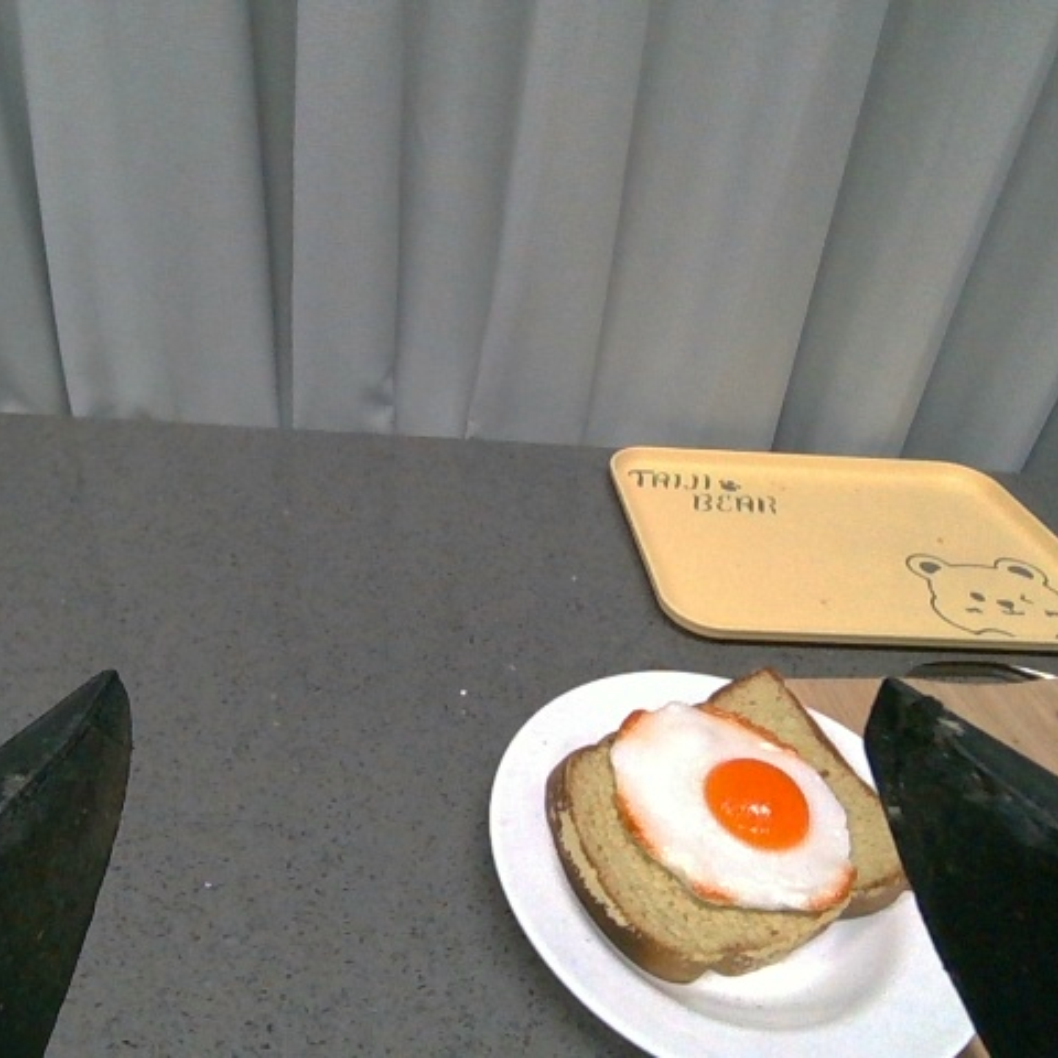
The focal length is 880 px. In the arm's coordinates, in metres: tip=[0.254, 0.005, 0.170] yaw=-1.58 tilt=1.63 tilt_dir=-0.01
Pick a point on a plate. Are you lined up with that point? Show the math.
Plate: pixel (587, 957)
Where the gripper would land if lowered vertically: below the image
Gap right in the image ≈ 0.063 m
Gap up in the image ≈ 0.143 m
Image right, in the arm's axes = (cos(yaw), sin(yaw)) = (cos(-1.58), sin(-1.58)) = (-0.009, -1.000)
Image up, in the arm's axes = (-sin(yaw), cos(yaw)) = (1.000, -0.009)
Move = gap right × image right + gap up × image up = 0.063 × (-0.009, -1.000) + 0.143 × (1.000, -0.009) = (0.142, -0.064) m
Target = tip + move = (0.254, 0.005) + (0.142, -0.064) = (0.396, -0.059) m
Length of the move = √(0.142² + (-0.064)²) = 0.156 m
Lined up (within 0.02 m)? 0.156 ≥ 0.02, so no
